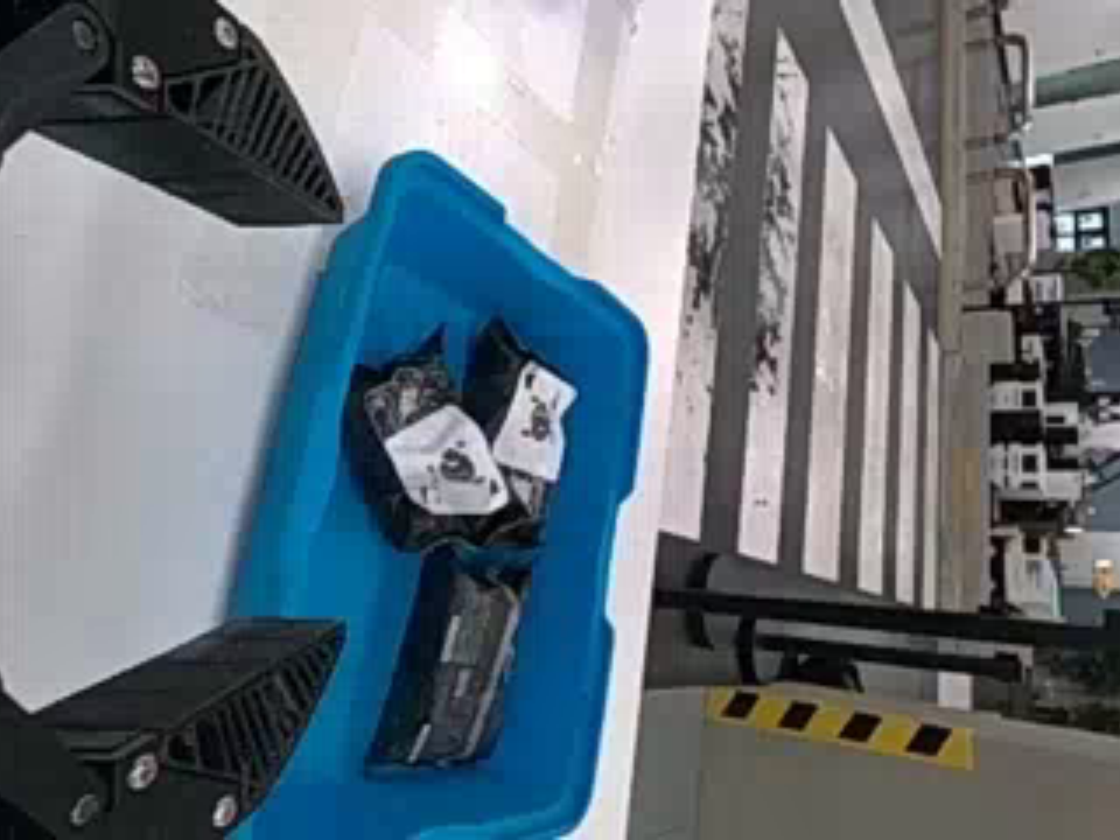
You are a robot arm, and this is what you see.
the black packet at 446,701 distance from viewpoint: 41 centimetres.
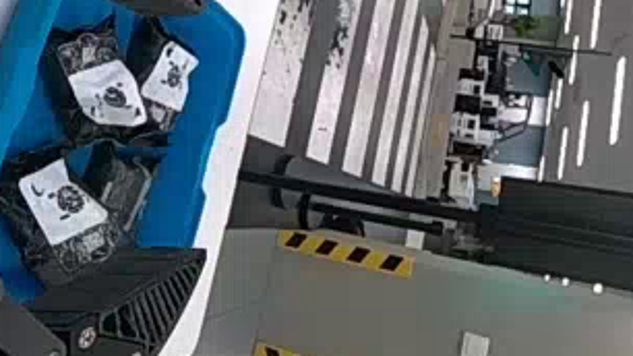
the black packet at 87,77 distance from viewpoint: 38 centimetres.
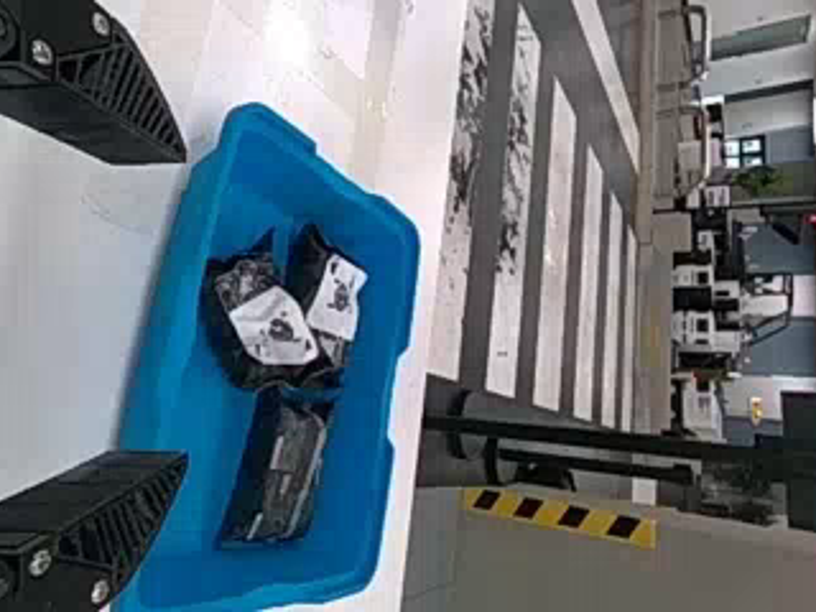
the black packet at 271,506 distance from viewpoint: 42 centimetres.
